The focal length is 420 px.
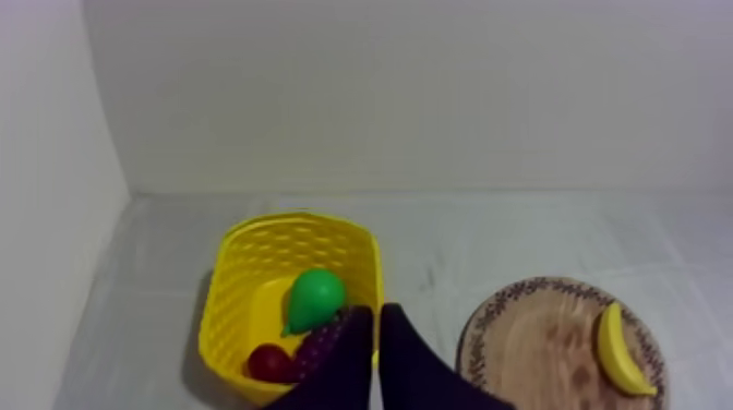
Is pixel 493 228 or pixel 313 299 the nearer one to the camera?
pixel 313 299

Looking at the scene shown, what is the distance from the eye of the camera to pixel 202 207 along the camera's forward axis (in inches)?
26.93

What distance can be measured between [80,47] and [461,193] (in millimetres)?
691

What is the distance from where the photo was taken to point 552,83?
0.622 metres

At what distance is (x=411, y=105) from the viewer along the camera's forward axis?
64.0 cm

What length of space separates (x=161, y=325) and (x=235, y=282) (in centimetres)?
14.7

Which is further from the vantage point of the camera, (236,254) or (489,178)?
(489,178)

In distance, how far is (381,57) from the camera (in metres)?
0.585

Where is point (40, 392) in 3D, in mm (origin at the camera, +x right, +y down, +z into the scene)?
(-407, 230, 373)

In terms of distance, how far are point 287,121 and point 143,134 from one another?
0.819ft

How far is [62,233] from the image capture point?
0.471m

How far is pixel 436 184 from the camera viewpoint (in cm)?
74.3

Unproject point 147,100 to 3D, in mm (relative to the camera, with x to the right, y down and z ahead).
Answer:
(-346, -171, 589)

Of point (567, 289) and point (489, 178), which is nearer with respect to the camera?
point (567, 289)

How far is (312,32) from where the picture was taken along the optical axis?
0.553 meters

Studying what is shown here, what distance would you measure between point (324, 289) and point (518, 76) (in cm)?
43.6

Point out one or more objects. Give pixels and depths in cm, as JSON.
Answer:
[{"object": "pear", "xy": [314, 297], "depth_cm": 50.2}, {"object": "small red fruit", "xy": [268, 361], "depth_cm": 42.5}]

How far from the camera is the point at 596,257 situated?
2.158ft
